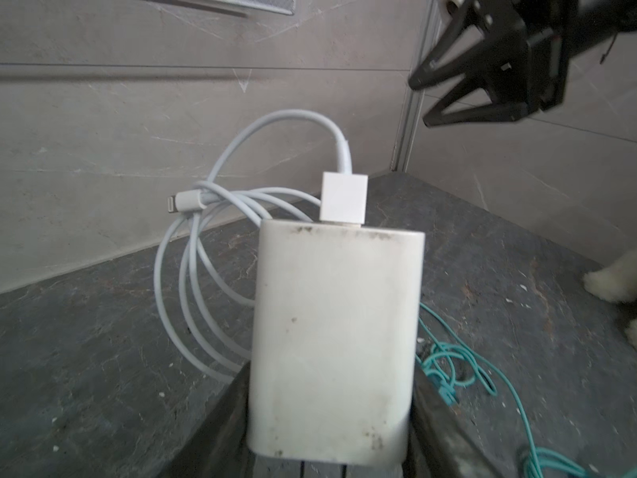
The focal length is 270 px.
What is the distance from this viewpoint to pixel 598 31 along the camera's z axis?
0.540ft

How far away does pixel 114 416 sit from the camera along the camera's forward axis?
0.244m

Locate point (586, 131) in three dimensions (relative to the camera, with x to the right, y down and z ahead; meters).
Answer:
(0.484, -0.181, 0.449)

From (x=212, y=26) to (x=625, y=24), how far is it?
0.423m

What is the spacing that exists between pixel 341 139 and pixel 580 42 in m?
0.207

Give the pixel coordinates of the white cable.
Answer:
[194,271]

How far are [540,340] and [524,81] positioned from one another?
288 millimetres

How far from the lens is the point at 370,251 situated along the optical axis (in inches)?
2.74

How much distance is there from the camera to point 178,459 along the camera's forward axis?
0.212 feet

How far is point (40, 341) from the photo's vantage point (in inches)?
11.53

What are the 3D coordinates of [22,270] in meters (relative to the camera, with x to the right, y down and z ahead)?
(-0.378, 0.037, 0.363)

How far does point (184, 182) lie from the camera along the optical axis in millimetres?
433

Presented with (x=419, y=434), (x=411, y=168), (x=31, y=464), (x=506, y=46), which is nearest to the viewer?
(x=419, y=434)

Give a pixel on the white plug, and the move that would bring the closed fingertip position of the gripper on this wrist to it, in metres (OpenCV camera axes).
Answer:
(335, 331), offset (0.001, -0.024, -0.025)

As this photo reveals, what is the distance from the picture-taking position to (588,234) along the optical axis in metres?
0.493

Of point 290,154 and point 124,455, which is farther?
point 290,154

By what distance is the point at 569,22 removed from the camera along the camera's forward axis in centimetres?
15.4

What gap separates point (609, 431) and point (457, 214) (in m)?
0.373
